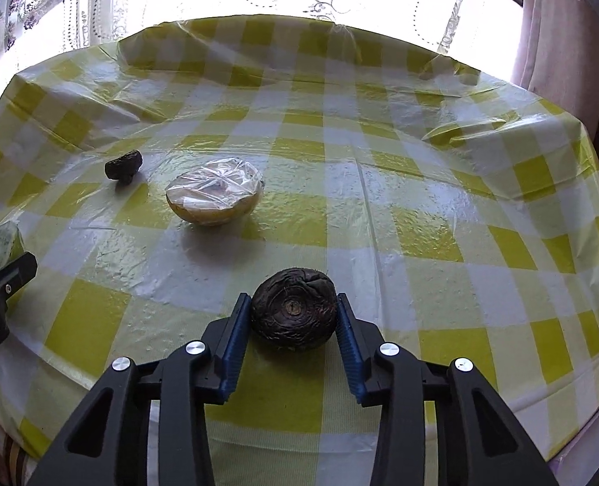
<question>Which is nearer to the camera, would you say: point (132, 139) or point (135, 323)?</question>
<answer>point (135, 323)</answer>
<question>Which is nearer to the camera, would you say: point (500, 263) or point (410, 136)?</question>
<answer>point (500, 263)</answer>
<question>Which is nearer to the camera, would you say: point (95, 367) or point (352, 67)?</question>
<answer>point (95, 367)</answer>
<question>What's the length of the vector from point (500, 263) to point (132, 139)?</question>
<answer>45.3 centimetres</answer>
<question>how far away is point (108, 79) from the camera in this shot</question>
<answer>28.8 centimetres</answer>
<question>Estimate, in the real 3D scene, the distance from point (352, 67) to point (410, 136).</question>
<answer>19.8 centimetres</answer>
